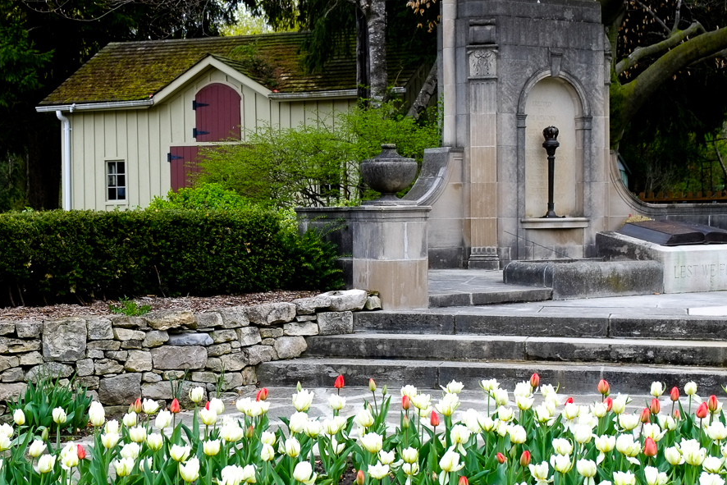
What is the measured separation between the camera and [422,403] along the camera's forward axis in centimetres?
393

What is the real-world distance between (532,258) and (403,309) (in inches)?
160

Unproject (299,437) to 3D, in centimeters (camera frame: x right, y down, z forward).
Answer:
(-30, 91, 424)

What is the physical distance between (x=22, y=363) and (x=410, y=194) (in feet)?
20.5

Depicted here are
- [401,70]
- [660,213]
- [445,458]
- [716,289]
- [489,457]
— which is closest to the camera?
[445,458]

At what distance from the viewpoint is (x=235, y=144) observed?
14708 mm

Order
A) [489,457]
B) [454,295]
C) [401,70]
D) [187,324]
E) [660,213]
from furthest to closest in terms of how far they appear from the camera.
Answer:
[401,70] > [660,213] > [454,295] > [187,324] > [489,457]

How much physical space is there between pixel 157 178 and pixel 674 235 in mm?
12822

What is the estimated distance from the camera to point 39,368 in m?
6.79

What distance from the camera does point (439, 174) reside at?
1208cm

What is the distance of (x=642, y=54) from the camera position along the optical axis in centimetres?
1668

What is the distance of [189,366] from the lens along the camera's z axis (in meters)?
7.43

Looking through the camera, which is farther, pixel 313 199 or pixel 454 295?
pixel 313 199

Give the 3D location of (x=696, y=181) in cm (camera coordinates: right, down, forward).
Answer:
(967, -176, 2678)

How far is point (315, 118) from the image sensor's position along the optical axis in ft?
63.0

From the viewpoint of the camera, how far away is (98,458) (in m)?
3.90

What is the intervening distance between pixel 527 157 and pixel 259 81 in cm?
871

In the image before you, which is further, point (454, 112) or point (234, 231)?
point (454, 112)

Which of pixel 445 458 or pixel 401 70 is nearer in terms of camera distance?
pixel 445 458

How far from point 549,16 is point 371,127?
2.96 meters

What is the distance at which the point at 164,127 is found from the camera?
67.7 feet

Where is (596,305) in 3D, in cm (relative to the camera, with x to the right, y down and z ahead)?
(236, 64, 929)

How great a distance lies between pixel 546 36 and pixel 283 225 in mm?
5059
